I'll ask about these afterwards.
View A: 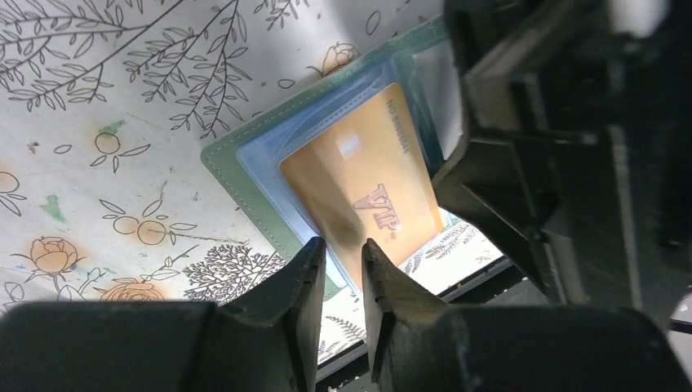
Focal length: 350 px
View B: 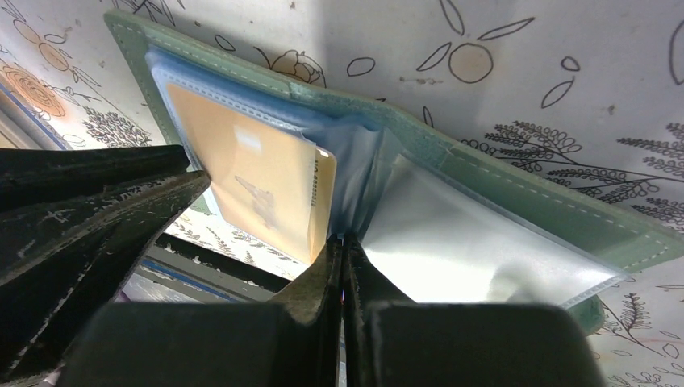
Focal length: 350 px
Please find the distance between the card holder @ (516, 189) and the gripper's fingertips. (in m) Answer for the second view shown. 0.077 m
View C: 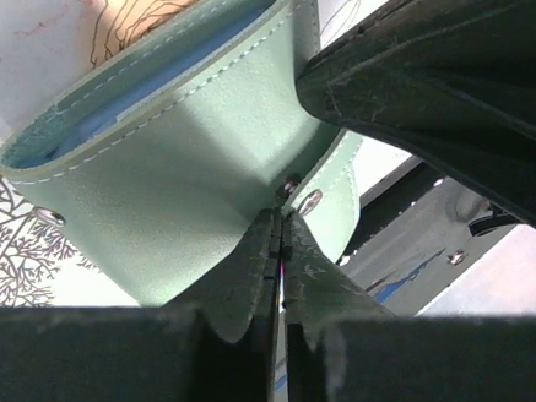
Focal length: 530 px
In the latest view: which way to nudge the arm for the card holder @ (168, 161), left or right left
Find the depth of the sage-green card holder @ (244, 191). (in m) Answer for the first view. 0.151 m
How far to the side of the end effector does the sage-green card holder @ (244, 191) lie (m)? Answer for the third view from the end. left by 0.042 m
